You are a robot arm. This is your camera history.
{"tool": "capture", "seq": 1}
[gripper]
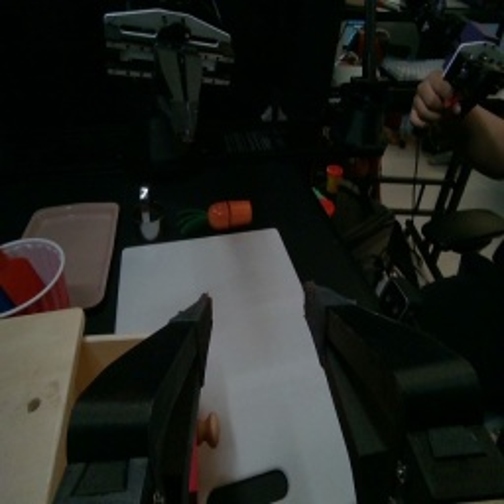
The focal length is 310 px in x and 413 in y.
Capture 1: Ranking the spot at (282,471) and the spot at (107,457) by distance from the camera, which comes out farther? The spot at (282,471), it's more distant.
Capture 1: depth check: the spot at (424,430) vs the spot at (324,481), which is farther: The spot at (324,481), I'd say.
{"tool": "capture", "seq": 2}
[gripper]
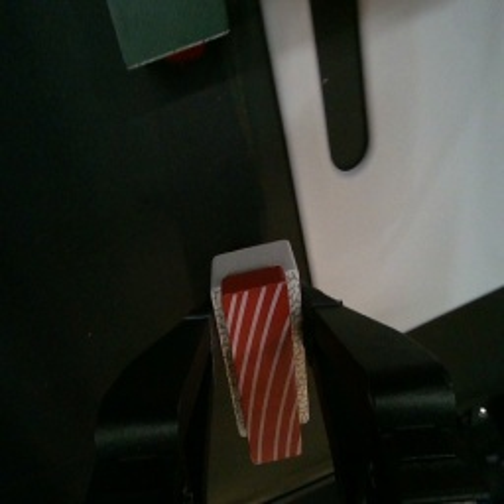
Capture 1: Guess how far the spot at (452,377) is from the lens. The spot at (452,377) sits about 7.3 centimeters away.
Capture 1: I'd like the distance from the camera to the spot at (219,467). About 28.8 centimeters.
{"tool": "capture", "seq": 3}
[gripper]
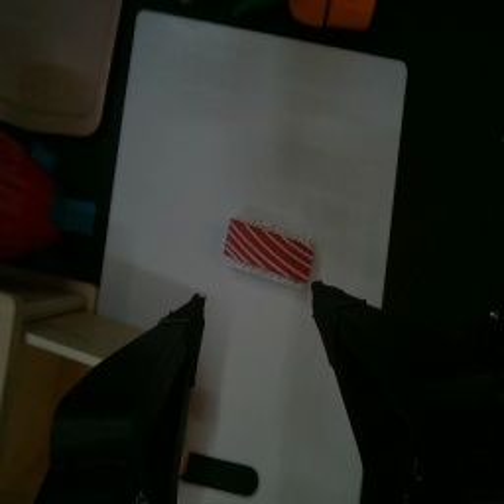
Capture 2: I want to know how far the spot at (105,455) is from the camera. It's 6.9 centimeters away.
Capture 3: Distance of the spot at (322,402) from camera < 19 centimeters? No
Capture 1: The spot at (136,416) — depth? About 7.0 centimeters from the camera.
